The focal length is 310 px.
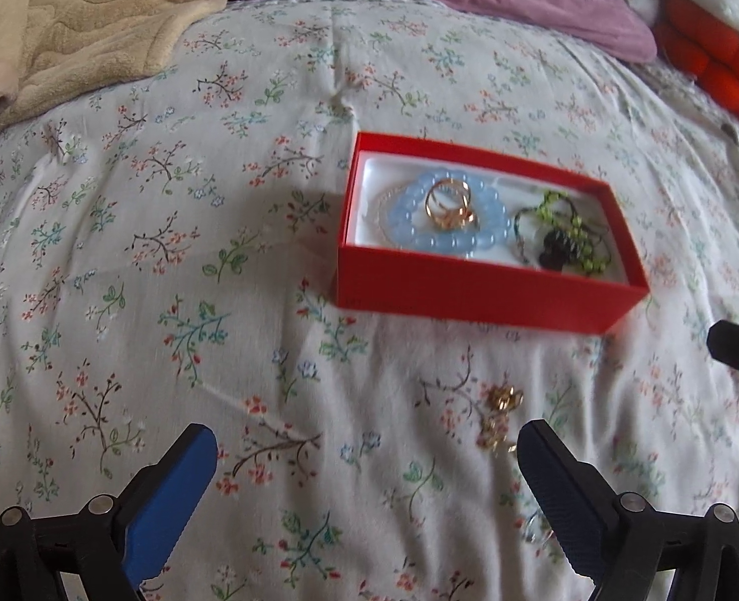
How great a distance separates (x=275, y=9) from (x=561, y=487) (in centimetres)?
53.6

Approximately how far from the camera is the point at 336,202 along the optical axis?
0.248 m

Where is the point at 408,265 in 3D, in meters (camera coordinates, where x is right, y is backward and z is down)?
(0.018, -0.173, -0.016)

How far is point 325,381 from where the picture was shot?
7.35 inches

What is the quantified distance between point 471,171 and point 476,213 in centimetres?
3.5

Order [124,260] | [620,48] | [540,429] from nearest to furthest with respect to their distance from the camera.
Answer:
[540,429] < [124,260] < [620,48]

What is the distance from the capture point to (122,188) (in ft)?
0.826

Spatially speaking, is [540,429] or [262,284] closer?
[540,429]

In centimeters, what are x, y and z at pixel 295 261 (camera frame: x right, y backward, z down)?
(-4.5, -21.8, -2.3)

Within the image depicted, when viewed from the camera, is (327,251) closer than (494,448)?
No

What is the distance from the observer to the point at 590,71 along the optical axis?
1.169 ft

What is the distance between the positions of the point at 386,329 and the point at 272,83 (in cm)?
27.5

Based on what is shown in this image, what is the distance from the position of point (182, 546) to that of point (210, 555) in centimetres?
1.5

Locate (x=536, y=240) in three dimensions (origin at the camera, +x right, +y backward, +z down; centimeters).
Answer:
(10.2, -20.6, -3.7)

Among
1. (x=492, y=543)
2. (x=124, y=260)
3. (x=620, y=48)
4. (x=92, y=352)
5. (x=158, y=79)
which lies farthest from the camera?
(x=620, y=48)

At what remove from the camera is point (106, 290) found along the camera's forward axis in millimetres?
205

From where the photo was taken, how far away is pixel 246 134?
275mm

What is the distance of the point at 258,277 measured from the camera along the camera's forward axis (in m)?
0.211

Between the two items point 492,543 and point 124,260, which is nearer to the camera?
point 492,543

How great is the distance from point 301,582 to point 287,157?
277 millimetres

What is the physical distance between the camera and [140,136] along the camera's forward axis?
0.290 meters

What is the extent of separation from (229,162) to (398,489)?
256 millimetres

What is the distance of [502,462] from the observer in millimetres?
175
